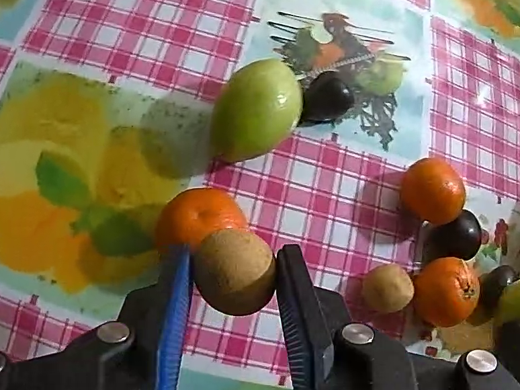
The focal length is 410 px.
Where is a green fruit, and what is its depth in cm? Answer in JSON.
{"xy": [257, 107], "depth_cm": 18.3}
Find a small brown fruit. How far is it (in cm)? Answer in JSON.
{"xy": [231, 262], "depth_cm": 10.8}
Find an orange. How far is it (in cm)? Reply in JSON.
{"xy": [432, 189], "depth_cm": 18.8}
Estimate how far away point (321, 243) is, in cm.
20.1
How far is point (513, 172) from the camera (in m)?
0.235
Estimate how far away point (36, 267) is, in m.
0.175
